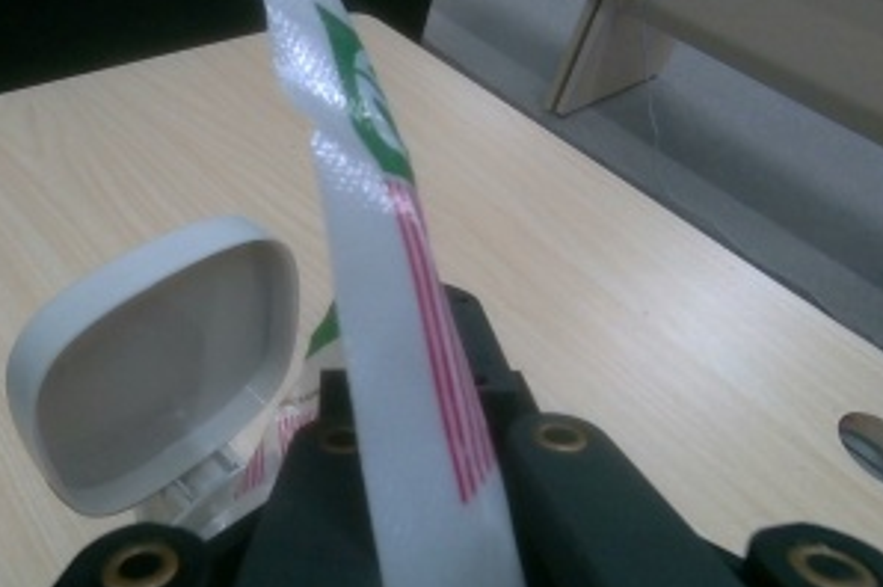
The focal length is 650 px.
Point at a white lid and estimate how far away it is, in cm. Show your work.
Location: (149, 360)
Edges: (28, 445), (294, 267)
Apparent span = √((294 − 28)² + (445 − 267)²) = 320 px
Real span ≈ 7.2 cm
Depth = focal length × real span ÷ apparent span = 650 × 7.2 ÷ 320 = 14.6 cm
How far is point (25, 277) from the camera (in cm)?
35.2
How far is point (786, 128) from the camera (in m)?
2.12
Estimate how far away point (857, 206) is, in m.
1.88
